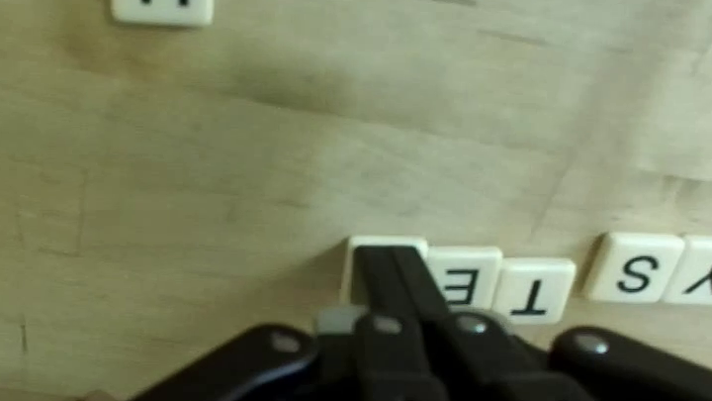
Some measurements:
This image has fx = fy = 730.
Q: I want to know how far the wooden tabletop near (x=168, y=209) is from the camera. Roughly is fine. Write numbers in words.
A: six inches
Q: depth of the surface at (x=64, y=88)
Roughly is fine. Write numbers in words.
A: six inches
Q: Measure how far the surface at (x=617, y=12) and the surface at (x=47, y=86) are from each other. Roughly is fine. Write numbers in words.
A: five inches
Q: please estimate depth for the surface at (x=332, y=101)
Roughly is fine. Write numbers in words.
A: six inches
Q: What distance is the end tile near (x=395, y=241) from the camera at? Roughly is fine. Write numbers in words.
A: seven inches
